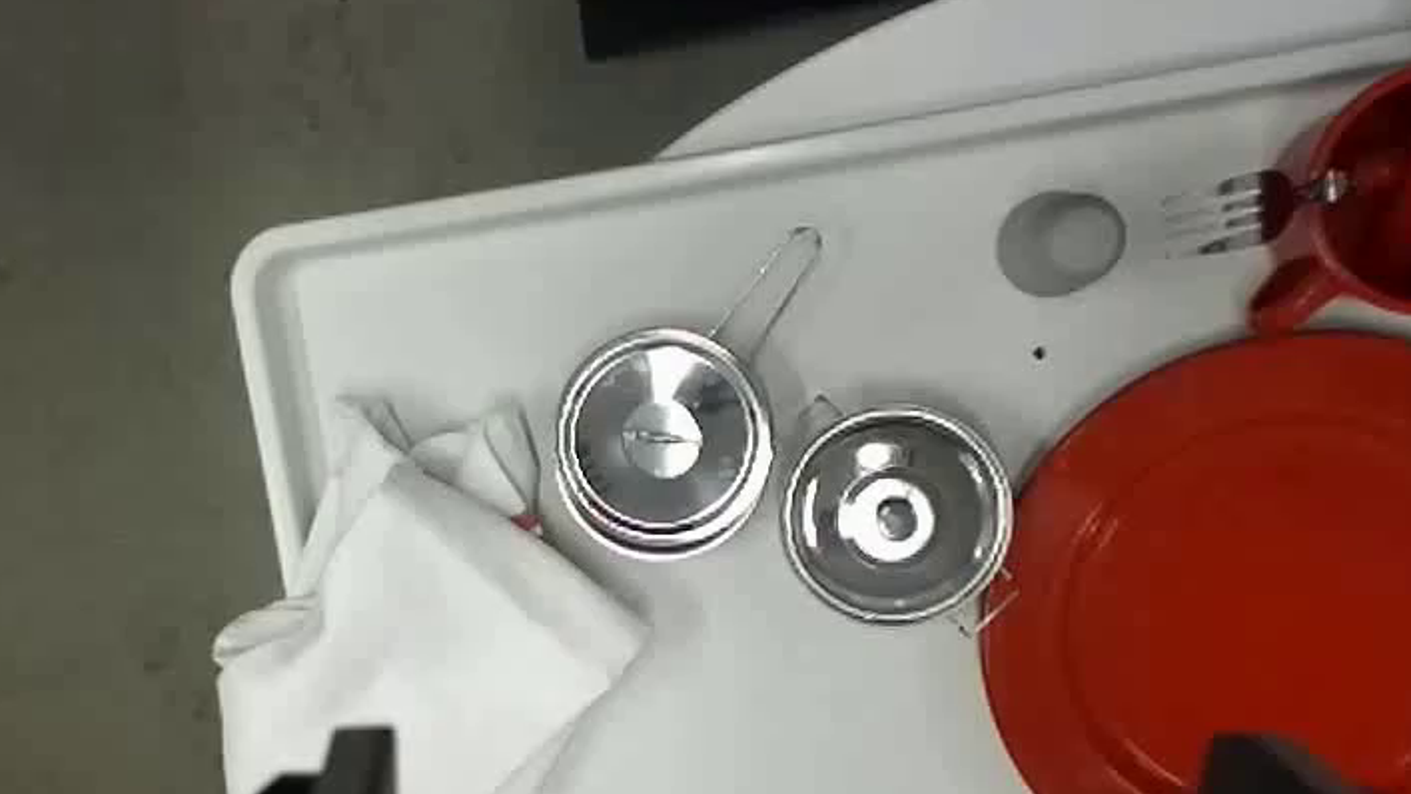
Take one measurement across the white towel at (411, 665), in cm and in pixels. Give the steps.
Real size ~ 15.1 cm
Opposite edges: (288, 597), (559, 747)
Apparent size = sqrt((559 - 288)**2 + (747 - 597)**2) = 310 px
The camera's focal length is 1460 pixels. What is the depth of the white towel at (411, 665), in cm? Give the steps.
Distance = focal length * real size / apparent size = 1460 * 15.1 / 310 = 71.1 cm
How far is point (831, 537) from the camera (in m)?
0.66
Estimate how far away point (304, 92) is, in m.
1.47
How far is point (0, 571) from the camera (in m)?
1.65
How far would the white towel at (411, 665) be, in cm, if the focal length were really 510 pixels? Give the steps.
Distance = focal length * real size / apparent size = 510 * 15.1 / 310 = 24.8 cm
